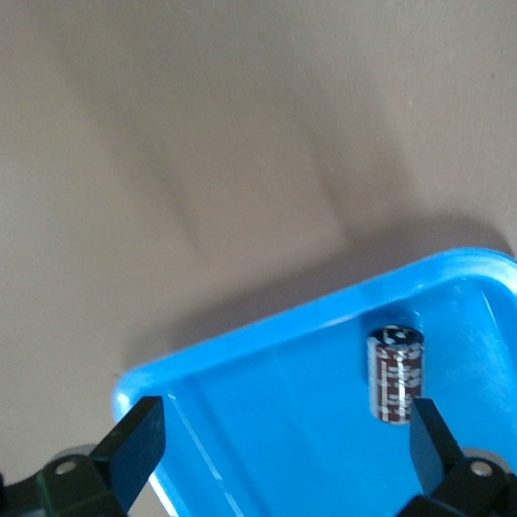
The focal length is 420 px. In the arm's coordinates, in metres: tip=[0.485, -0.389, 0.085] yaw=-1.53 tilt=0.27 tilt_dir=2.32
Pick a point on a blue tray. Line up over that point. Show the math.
Blue tray: at (275, 435)
Where the gripper would land: (326, 329)
Gap right in the picture ≈ -0.036 m
Gap up in the picture ≈ -0.081 m
Picture right, in the arm's axes = (cos(yaw), sin(yaw)) = (cos(-1.53), sin(-1.53)) = (0.041, -0.999)
Picture up, in the arm's axes = (-sin(yaw), cos(yaw)) = (0.999, 0.041)
Move = gap right × picture right + gap up × picture up = -0.036 × (0.041, -0.999) + (-0.081) × (0.999, 0.041) = (-0.082, 0.033) m
New position = tip + move = (0.485, -0.389) + (-0.082, 0.033) = (0.403, -0.356) m
Distance to move = √((-0.082)² + 0.033²) = 0.088 m
Lined up before moving (within 0.02 m)? 0.088 ≥ 0.02, so no
